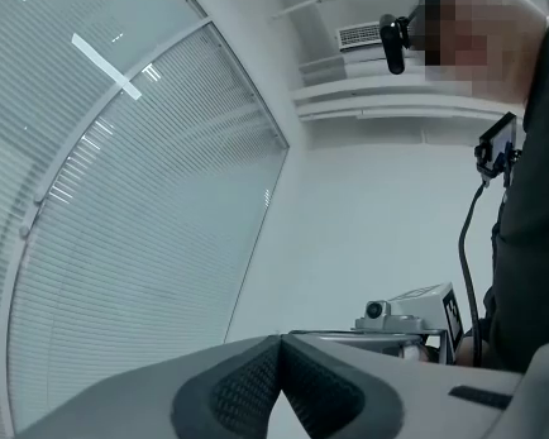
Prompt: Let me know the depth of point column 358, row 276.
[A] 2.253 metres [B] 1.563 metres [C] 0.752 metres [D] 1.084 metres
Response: [D]

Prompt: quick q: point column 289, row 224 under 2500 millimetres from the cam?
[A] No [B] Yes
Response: [B]

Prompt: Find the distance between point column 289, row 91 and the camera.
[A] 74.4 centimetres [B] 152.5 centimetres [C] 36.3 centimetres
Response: [B]

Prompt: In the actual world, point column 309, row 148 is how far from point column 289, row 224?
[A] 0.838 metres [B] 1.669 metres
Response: [A]

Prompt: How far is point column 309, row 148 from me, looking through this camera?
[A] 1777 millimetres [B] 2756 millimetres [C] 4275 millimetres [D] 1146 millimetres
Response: [A]

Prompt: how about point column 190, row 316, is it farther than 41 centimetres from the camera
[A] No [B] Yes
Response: [B]

